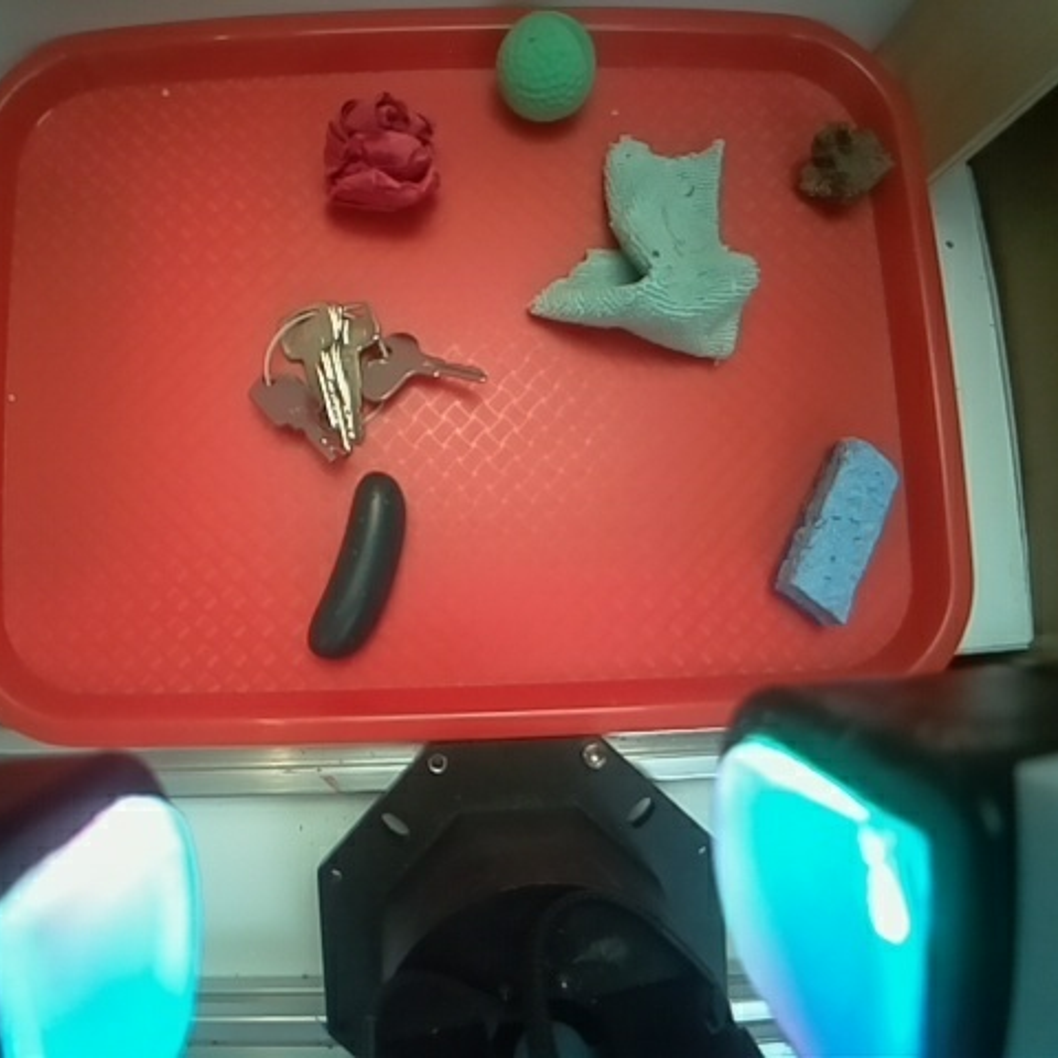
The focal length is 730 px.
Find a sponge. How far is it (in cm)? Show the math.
Location: (838, 532)
Endpoints: (805, 613), (873, 446)
Size in pixels = sqrt((873 - 805)^2 + (613 - 446)^2) = 180 px
Actual size ≈ 7.1 cm
Depth = focal length * actual size / size in pixels = 730 * 7.1 / 180 = 28.8 cm
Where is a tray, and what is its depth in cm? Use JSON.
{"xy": [124, 598], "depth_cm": 28.1}
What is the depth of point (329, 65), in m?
0.297
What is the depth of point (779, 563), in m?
0.294
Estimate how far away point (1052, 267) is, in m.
0.280
